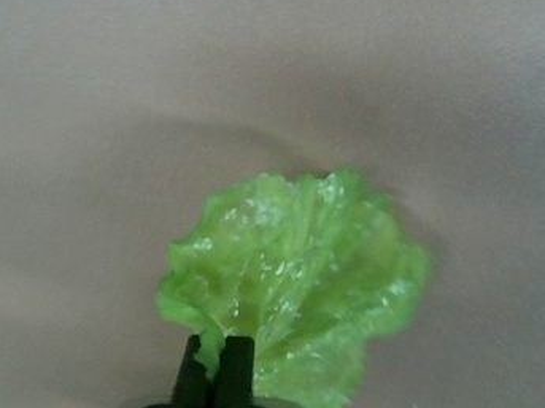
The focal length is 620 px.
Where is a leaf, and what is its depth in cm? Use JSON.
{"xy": [304, 277], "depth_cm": 17.7}
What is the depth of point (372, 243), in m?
0.19
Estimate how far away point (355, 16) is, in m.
0.20
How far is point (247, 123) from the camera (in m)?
0.20
